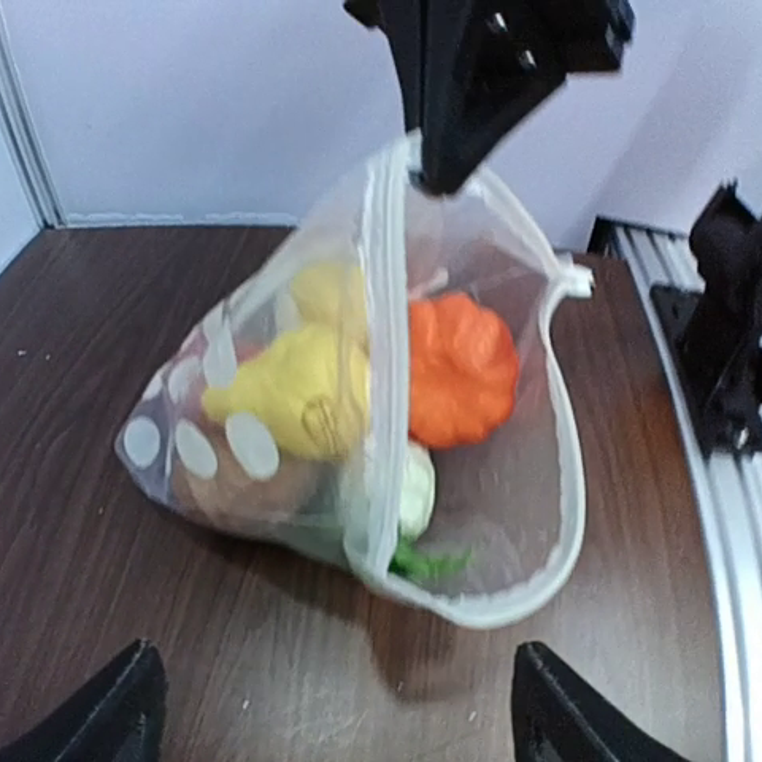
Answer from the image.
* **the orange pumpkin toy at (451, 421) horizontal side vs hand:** right
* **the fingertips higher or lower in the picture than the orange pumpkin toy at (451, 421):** lower
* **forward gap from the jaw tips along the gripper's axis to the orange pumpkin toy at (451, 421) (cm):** 15.2
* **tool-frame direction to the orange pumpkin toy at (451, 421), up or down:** down
